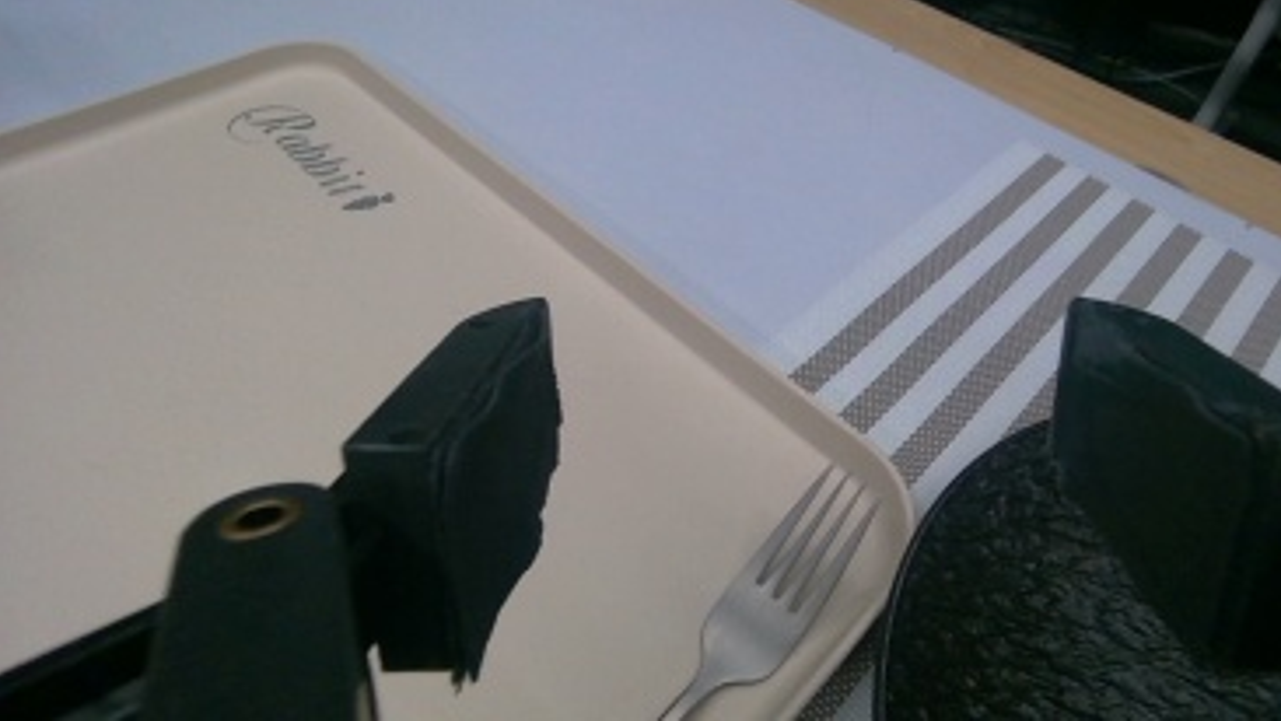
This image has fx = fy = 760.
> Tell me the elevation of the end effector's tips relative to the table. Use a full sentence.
The fingertips are 13 centimeters off the table.
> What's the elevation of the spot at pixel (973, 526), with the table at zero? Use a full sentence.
The spot at pixel (973, 526) is 2 centimeters above the table.
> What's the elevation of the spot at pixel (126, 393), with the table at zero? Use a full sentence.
The spot at pixel (126, 393) is 0 centimeters above the table.
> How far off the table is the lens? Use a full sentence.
The camera is 21 centimeters above the table.
